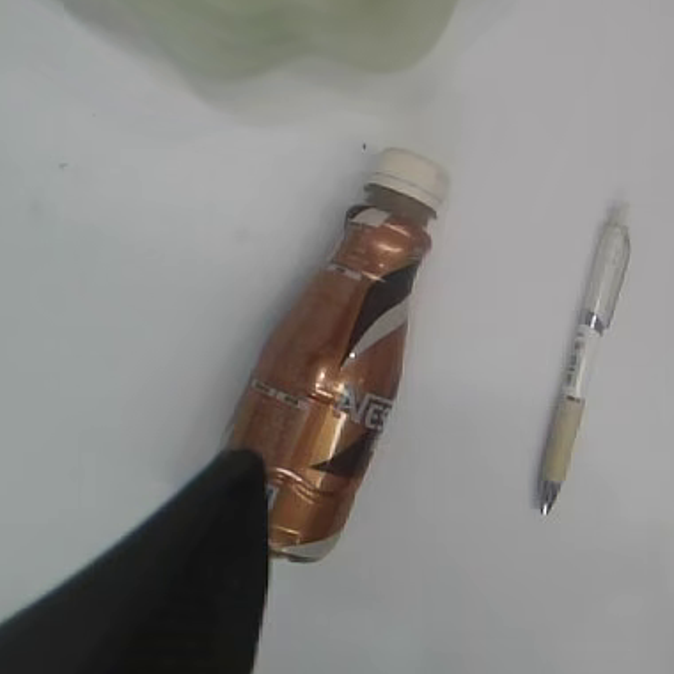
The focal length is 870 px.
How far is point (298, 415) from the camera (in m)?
0.33
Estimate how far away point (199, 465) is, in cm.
37.1
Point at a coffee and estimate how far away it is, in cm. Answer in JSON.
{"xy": [339, 391], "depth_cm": 32.9}
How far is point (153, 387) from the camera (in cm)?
36.7
